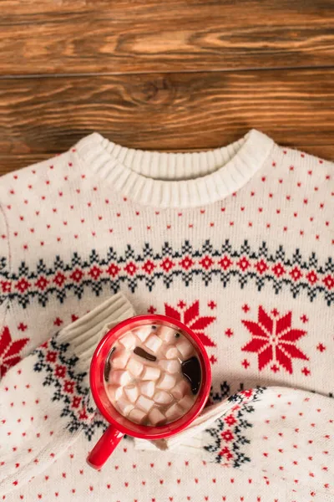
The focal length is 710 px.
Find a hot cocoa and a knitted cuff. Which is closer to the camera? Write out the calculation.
Hot cocoa: pixel (153, 375), depth ≈ 59.1 cm
Knitted cuff: pixel (94, 327), depth ≈ 67.5 cm
Depths: 59.1 < 67.5
Closer: hot cocoa
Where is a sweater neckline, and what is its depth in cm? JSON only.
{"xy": [174, 171], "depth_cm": 71.6}
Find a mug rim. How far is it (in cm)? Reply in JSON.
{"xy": [141, 427], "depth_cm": 59.4}
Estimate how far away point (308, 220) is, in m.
0.696
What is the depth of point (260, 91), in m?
0.732
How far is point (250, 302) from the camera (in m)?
0.696
